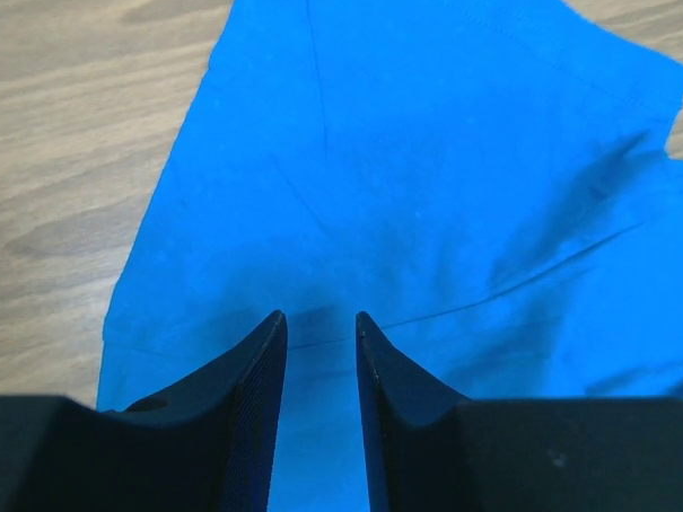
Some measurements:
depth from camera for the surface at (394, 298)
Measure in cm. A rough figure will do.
17 cm
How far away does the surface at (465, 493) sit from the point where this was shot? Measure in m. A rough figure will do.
0.04 m
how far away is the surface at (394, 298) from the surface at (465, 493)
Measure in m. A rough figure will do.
0.13 m
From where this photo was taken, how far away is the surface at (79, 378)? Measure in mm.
159 mm
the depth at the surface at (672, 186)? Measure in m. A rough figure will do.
0.17 m
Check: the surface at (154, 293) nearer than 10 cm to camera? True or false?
false
